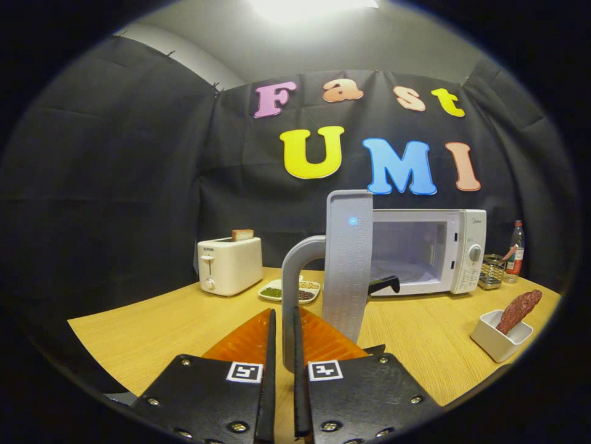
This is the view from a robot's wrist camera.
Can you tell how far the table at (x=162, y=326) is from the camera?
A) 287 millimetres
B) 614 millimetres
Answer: A) 287 millimetres
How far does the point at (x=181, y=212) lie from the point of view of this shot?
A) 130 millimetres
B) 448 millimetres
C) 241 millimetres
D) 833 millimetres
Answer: D) 833 millimetres
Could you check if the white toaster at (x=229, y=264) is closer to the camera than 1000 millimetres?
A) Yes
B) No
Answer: A) Yes
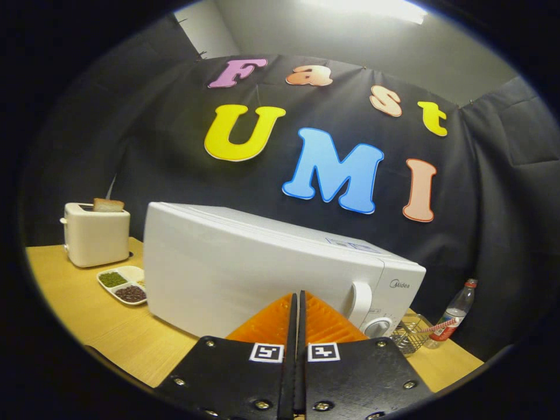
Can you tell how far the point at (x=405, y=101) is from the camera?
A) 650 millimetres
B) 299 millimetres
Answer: A) 650 millimetres
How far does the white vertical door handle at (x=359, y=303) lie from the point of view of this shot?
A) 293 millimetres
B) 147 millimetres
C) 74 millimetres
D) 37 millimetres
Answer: B) 147 millimetres
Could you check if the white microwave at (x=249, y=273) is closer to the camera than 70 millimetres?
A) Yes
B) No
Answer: B) No
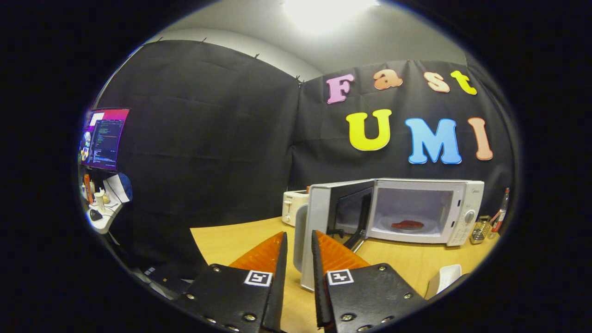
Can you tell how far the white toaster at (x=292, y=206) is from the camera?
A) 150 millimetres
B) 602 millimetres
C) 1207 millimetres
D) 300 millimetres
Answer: B) 602 millimetres
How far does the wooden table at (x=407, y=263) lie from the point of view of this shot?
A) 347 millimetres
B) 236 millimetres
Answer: B) 236 millimetres
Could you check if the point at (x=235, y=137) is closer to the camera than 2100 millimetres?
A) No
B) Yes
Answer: B) Yes
